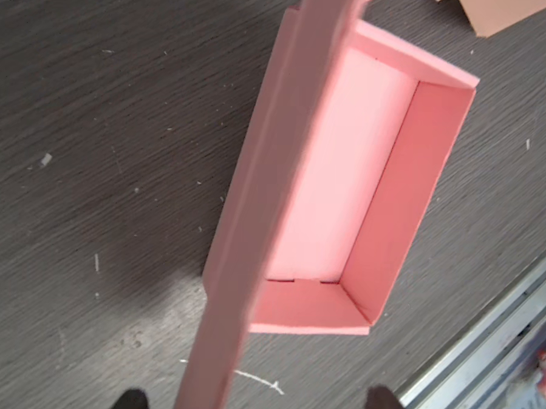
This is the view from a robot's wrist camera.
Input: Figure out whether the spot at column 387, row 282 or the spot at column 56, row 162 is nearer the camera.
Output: the spot at column 56, row 162
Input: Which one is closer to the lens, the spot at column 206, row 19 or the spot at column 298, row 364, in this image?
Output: the spot at column 206, row 19
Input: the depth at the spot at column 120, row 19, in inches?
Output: approx. 8.2 inches
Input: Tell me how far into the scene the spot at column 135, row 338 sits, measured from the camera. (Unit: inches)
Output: approx. 9.2 inches
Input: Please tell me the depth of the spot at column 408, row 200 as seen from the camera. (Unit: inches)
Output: approx. 10.1 inches
